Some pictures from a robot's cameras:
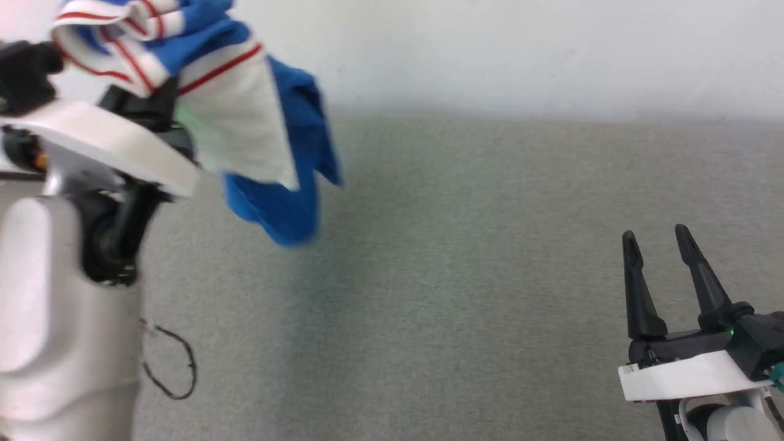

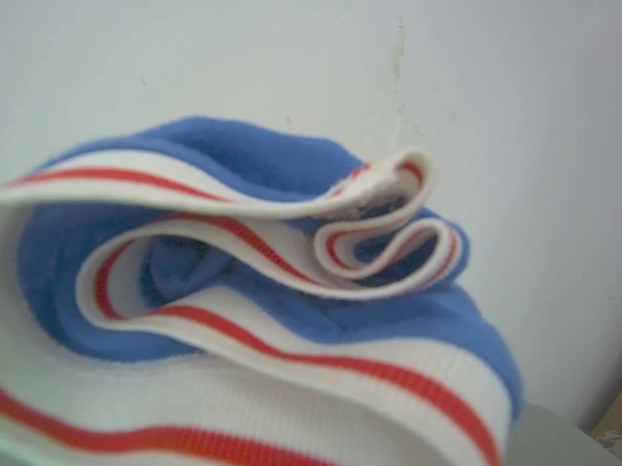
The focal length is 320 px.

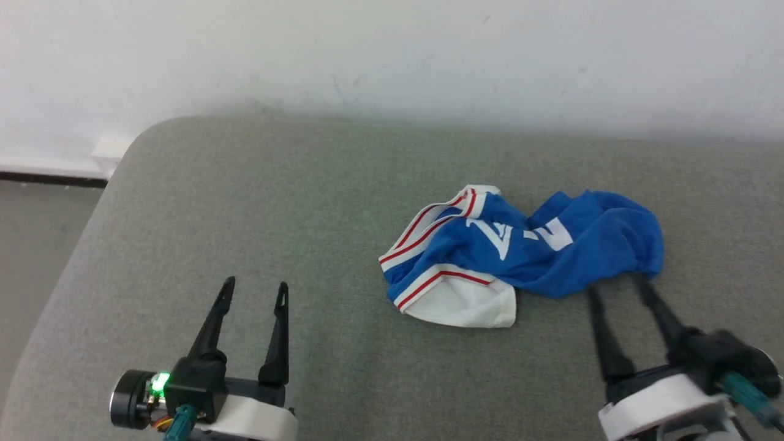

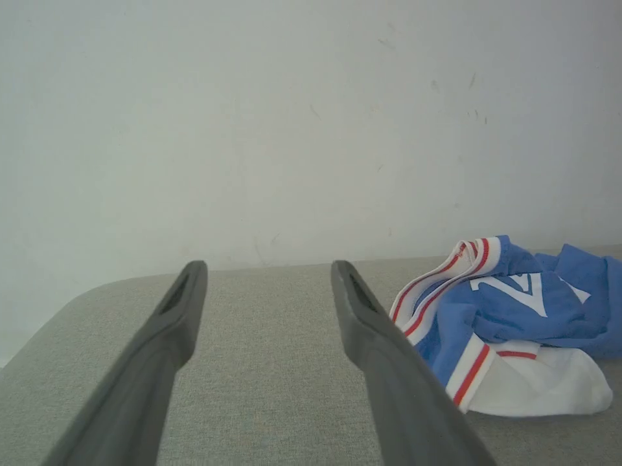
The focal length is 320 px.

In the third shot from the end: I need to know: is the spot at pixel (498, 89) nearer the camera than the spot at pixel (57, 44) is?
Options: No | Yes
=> No
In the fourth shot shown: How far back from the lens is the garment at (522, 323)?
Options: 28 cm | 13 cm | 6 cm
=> 28 cm
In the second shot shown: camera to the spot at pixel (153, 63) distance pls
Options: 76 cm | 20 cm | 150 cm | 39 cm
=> 39 cm
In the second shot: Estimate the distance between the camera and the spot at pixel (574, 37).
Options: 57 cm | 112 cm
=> 57 cm
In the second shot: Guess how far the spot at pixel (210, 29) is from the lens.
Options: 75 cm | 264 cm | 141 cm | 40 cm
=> 40 cm
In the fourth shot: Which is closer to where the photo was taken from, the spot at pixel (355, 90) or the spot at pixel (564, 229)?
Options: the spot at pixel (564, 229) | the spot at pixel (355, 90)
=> the spot at pixel (355, 90)
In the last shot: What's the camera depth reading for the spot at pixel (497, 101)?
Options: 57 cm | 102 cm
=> 57 cm
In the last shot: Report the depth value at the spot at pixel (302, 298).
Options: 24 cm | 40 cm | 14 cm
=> 40 cm
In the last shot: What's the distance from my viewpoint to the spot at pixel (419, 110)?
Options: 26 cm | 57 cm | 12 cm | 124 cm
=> 57 cm
